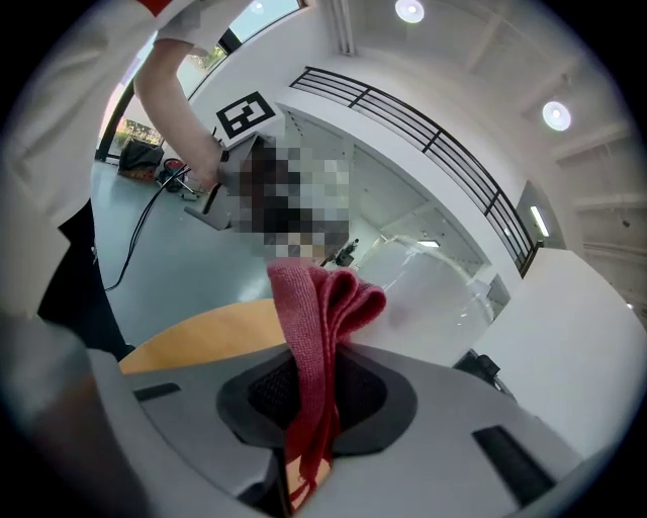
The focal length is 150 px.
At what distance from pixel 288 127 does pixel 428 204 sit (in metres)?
3.909

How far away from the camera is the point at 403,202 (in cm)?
324.3

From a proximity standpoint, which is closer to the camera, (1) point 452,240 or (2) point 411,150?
(2) point 411,150

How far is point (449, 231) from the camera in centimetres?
266.4

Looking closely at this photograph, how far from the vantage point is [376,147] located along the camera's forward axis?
6.386 feet

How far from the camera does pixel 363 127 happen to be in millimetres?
1912

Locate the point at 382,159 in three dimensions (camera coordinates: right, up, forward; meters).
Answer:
(1.030, 1.774, 2.101)

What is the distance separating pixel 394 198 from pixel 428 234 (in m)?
1.356

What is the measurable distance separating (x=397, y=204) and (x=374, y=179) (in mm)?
889

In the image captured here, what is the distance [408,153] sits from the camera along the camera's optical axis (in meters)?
1.840

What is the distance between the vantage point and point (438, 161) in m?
1.907

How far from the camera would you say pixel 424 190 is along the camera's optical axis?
2022 mm

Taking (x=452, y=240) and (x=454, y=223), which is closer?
(x=454, y=223)

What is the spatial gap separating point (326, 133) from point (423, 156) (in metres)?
2.183

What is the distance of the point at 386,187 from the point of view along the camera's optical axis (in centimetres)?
326.5

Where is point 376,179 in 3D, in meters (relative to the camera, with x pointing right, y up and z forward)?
(1.371, 2.125, 3.276)

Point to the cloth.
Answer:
[321, 325]

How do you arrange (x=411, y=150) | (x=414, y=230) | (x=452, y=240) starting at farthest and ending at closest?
(x=414, y=230), (x=452, y=240), (x=411, y=150)
